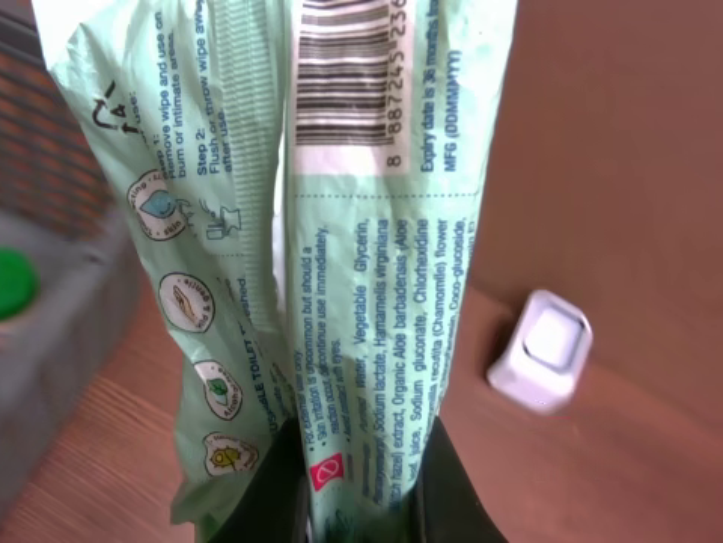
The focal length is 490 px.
- Tell me the distance between the camera and the spot at <9, 92>. Answer in millimetres. Return JSON.
- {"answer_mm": 390}
- How far are the spot at <88, 374> and the spot at <493, 249> from each other? Answer in millimetres. Return JSON.
- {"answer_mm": 525}
- What's the camera depth reading for the spot at <97, 451>? Answer in millimetres. Return JSON.
- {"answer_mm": 454}
- how far away is the spot at <580, 122> from the camera in this shot
Answer in millimetres. Return JSON.
- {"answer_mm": 537}
